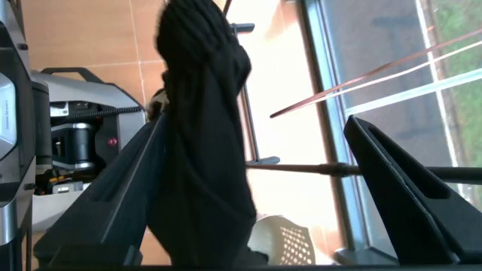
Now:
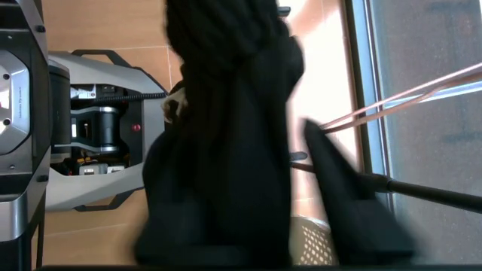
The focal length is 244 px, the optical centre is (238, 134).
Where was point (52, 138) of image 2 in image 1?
[36, 149]
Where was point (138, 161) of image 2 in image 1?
hidden
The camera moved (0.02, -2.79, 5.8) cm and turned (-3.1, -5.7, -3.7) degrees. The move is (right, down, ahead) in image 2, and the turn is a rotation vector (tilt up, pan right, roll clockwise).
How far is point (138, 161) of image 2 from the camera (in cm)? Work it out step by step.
Match in image 1: hidden, so can't triangulate
Estimated depth ~ 110.3 cm
